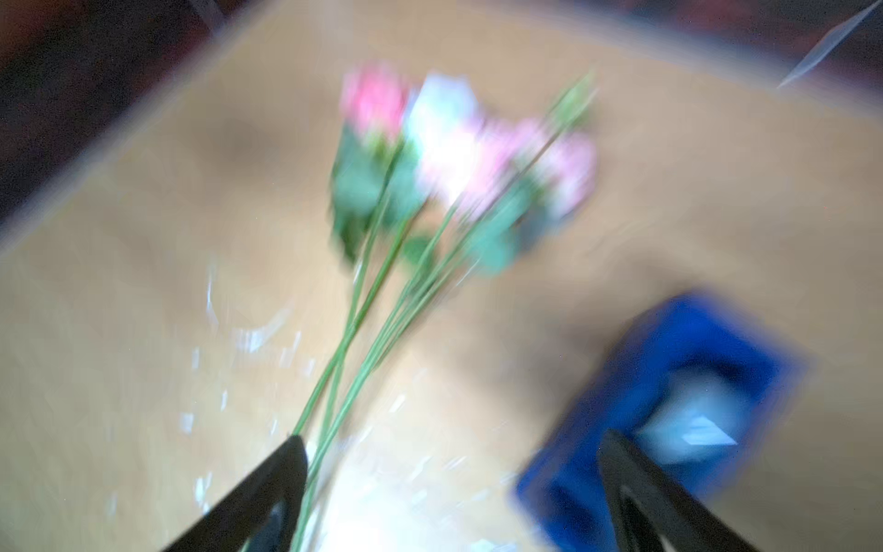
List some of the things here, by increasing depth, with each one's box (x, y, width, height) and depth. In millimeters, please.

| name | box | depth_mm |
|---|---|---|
| clear plastic object | [634, 367, 117, 98] | 145 |
| pink flower | [516, 120, 80, 99] | 224 |
| pink flower | [418, 119, 99, 99] | 227 |
| pink flower | [341, 65, 68, 78] | 284 |

